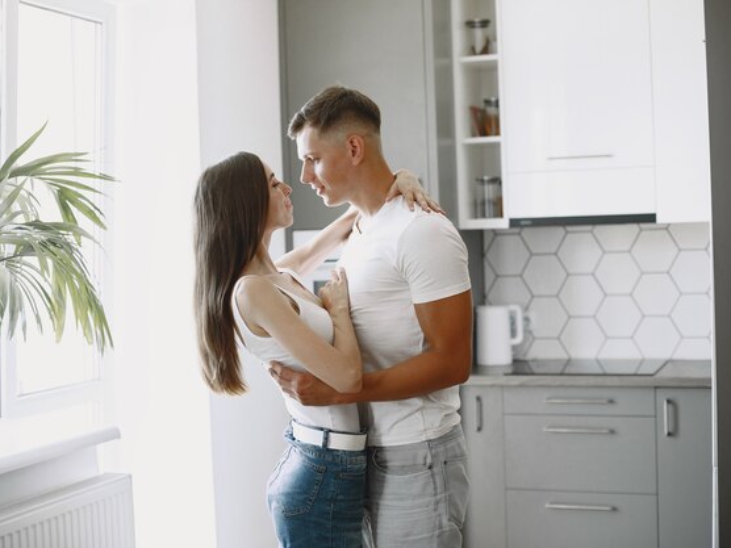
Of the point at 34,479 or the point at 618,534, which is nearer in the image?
the point at 34,479

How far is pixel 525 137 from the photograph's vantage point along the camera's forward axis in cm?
401

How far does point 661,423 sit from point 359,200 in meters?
1.80

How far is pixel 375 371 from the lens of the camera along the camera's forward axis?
2.28 m

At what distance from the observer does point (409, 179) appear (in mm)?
2395

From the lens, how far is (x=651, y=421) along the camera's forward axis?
368 centimetres

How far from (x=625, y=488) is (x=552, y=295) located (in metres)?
0.93

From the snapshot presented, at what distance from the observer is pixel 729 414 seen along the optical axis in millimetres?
2642

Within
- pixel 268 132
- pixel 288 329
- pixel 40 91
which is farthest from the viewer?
pixel 268 132

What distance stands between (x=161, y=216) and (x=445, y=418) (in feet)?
5.57

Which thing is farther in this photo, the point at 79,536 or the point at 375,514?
the point at 79,536

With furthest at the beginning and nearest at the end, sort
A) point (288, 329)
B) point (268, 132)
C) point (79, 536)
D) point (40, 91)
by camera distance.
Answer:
point (268, 132), point (40, 91), point (79, 536), point (288, 329)

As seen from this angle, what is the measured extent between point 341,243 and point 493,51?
1.87 metres

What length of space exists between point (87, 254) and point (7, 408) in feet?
2.11

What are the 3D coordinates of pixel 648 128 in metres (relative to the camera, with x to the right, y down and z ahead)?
(1.06, -0.55, 3.84)

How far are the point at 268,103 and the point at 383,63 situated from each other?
1.55ft

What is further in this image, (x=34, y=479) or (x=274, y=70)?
(x=274, y=70)

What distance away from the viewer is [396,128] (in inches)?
155

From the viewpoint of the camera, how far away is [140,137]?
3.66m

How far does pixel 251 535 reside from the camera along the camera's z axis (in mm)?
3802

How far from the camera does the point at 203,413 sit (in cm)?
355

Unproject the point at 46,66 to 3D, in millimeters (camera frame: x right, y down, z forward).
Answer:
(-1071, -698, 3403)

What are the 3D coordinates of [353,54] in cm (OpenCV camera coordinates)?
(-5, -86, 398)
